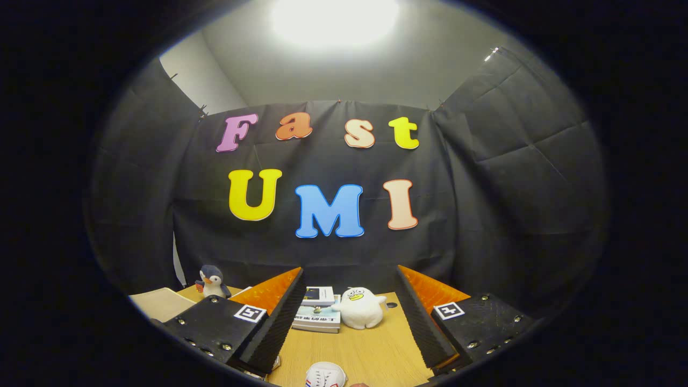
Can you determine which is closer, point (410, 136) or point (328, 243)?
point (328, 243)

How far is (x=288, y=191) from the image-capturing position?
905mm

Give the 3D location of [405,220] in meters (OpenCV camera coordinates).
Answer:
(0.300, 0.123, 0.923)

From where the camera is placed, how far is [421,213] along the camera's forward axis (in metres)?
0.936

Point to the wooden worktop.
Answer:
(376, 350)

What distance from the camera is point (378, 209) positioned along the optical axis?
0.936 meters

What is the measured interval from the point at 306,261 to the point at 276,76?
2620 mm

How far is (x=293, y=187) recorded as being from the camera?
0.906m

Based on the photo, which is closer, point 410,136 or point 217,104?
point 410,136

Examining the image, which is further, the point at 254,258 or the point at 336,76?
the point at 336,76

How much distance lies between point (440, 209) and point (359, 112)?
35.07 inches

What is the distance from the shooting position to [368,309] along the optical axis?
465 millimetres

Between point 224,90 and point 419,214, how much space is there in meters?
2.878

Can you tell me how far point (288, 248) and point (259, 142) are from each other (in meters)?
0.735

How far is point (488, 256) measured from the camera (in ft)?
1.932

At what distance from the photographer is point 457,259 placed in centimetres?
78.9

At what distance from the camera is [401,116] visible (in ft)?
3.607

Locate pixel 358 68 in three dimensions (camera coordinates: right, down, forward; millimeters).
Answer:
(111, -1888, 1598)
